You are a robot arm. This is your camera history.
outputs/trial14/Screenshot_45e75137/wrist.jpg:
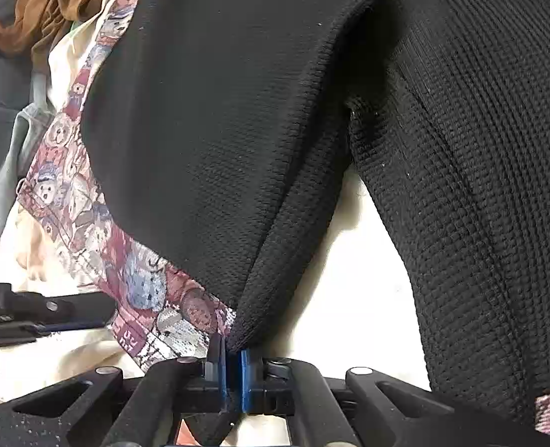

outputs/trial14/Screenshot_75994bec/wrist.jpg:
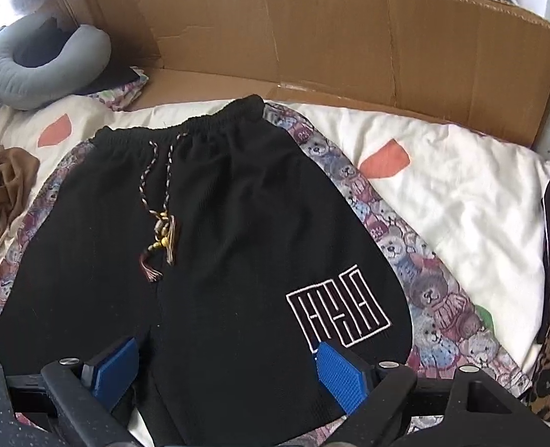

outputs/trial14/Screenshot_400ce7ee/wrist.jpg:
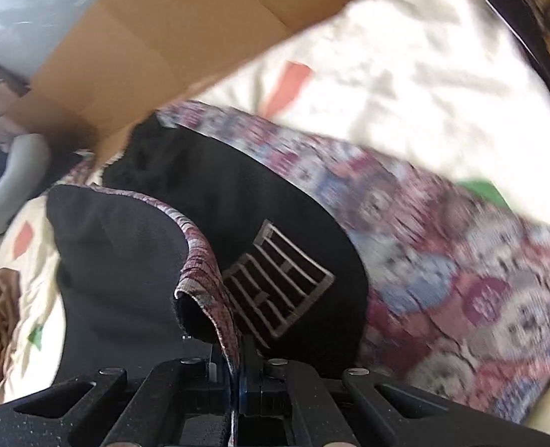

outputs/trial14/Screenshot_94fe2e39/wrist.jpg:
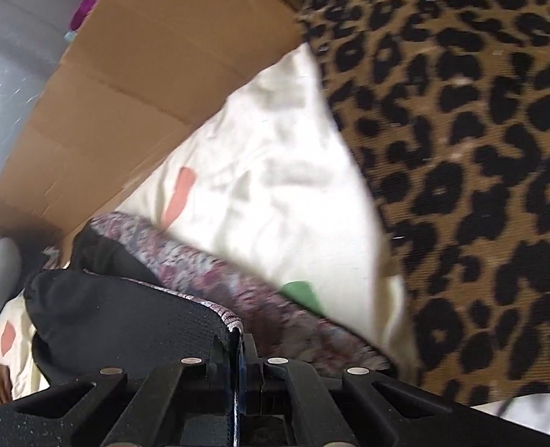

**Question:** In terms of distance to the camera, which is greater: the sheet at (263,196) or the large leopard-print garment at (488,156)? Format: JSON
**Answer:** {"result": "sheet"}

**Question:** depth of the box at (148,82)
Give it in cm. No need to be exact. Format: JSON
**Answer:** {"result_cm": 42}

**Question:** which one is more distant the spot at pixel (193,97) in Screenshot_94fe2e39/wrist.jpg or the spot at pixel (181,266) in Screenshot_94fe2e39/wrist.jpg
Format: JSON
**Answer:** {"result": "spot at pixel (193,97) in Screenshot_94fe2e39/wrist.jpg"}

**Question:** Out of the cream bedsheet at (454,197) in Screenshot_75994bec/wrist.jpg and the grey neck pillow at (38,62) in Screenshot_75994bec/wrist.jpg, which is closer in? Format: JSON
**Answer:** {"result": "cream bedsheet"}

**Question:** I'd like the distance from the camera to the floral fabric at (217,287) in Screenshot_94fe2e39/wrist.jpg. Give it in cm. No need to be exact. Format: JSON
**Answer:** {"result_cm": 27}

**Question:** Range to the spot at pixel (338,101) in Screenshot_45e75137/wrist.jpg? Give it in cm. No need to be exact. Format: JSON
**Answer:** {"result_cm": 14}

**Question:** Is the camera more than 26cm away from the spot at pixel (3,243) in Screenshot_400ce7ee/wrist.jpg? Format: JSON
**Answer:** {"result": true}

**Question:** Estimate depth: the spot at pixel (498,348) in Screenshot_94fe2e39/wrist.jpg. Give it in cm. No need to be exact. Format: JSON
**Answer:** {"result_cm": 12}

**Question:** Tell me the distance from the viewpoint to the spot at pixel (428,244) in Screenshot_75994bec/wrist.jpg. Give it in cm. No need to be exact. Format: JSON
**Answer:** {"result_cm": 39}

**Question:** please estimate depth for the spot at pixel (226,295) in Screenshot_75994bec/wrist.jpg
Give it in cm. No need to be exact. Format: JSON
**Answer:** {"result_cm": 38}

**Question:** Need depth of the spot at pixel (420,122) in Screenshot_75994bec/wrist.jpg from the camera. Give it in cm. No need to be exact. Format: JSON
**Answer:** {"result_cm": 49}

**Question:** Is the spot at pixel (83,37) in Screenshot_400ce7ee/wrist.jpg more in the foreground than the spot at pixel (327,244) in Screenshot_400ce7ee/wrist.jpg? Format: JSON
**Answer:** {"result": false}

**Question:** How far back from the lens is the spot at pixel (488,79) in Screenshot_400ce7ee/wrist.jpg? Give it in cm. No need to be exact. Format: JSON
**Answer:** {"result_cm": 21}

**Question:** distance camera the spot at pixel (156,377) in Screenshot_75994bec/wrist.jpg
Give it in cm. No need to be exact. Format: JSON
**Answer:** {"result_cm": 33}

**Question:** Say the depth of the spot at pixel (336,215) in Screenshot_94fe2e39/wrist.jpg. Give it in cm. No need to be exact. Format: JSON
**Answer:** {"result_cm": 23}

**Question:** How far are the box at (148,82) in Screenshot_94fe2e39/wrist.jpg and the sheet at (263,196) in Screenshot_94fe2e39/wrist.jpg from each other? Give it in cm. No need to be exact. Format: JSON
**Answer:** {"result_cm": 25}

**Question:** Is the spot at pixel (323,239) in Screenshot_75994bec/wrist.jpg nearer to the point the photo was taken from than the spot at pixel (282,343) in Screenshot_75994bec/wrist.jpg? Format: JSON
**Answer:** {"result": false}

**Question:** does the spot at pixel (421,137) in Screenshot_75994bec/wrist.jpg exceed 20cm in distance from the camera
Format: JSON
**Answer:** {"result": true}

